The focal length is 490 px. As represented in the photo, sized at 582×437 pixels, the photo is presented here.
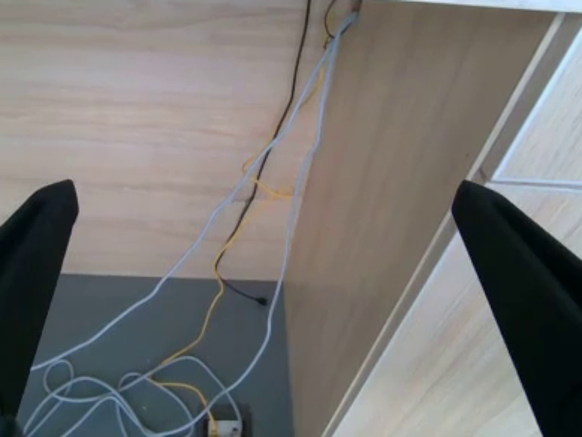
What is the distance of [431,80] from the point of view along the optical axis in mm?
483

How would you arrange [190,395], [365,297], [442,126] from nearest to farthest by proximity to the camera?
[442,126], [365,297], [190,395]

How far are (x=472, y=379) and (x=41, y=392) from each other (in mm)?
834

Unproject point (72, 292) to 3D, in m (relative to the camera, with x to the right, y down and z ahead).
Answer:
(-0.510, 0.175, 1.134)

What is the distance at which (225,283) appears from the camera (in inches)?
47.47

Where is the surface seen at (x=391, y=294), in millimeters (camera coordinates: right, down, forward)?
(104, 81, 549)

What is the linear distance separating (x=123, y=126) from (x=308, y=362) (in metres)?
0.544

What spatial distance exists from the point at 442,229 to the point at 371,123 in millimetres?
230

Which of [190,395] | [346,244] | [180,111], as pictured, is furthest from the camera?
[190,395]

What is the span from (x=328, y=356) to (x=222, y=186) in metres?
0.400

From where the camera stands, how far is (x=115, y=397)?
3.295ft

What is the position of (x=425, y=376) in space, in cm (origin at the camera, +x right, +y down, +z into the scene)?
(15.5, 18.5, 61.2)

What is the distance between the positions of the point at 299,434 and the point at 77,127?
0.712 m

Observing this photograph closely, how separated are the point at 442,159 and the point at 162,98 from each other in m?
0.557

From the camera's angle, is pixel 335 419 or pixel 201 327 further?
pixel 201 327

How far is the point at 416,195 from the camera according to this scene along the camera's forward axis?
0.498m

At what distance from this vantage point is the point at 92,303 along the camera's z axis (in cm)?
112.4

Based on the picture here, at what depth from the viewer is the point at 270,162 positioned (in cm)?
96.0

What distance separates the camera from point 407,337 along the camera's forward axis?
0.541m

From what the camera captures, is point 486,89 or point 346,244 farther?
point 346,244

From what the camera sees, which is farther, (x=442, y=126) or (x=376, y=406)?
(x=376, y=406)

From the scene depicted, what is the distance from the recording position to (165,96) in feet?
2.802

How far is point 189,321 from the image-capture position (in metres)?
1.130
